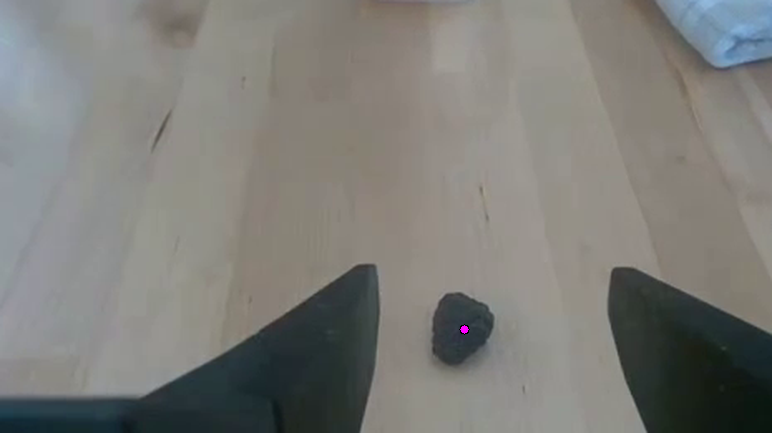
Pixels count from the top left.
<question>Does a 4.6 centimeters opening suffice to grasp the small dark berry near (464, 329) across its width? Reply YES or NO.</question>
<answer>YES</answer>
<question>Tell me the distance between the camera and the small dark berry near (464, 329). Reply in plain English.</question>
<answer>Estimated at 21 centimeters.</answer>
